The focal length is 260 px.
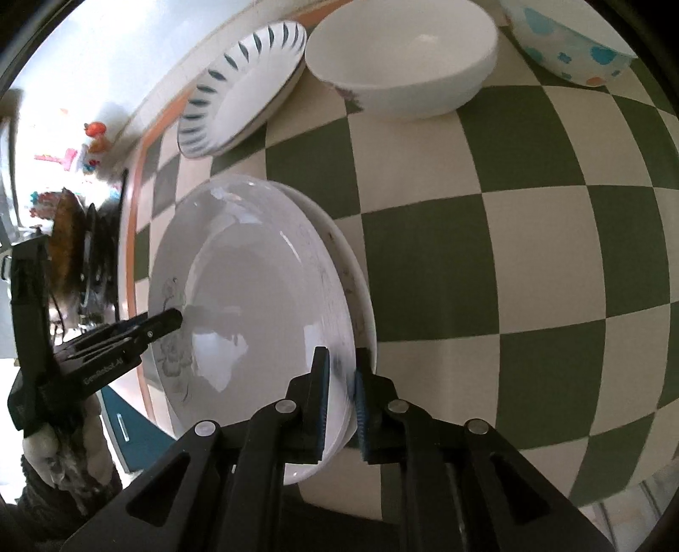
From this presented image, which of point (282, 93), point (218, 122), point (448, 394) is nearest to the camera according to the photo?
point (448, 394)

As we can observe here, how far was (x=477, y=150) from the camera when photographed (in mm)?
125

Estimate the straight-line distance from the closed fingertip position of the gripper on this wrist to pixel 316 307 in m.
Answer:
0.031

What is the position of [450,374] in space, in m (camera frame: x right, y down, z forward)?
(0.063, 0.049, 0.136)

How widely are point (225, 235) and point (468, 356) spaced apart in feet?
0.572

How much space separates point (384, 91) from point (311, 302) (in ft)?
0.373

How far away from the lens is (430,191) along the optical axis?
13.9 centimetres

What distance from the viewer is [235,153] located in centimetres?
20.9

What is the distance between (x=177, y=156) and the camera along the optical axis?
0.855 ft

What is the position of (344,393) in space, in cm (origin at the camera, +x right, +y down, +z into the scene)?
(0.2, 4.6, 10.9)

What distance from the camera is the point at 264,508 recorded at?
0.126 ft

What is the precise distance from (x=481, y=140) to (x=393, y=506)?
0.852ft

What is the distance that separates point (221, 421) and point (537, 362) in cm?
21.8

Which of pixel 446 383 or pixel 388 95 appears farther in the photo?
pixel 446 383

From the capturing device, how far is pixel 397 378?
149 mm

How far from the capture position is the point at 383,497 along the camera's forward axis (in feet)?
0.492

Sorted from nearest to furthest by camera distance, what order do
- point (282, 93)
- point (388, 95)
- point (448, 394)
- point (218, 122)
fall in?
point (388, 95)
point (448, 394)
point (282, 93)
point (218, 122)

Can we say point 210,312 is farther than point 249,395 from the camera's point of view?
Yes

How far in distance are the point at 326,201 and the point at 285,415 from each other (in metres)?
0.136

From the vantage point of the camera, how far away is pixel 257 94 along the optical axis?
20.1cm

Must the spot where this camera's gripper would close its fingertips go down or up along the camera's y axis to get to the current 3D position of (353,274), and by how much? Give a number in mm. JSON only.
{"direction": "up", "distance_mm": 43}

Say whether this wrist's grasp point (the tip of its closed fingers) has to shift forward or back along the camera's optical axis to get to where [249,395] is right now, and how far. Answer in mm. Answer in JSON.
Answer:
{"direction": "forward", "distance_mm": 38}

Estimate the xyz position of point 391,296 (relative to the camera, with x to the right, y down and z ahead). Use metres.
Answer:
(0.030, 0.005, 0.151)

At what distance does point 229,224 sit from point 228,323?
7.2 cm

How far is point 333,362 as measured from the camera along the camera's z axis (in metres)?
0.116

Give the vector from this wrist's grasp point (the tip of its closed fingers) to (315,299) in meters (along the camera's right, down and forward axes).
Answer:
(-0.014, -0.031, 0.008)

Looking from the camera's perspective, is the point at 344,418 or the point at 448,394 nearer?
the point at 344,418
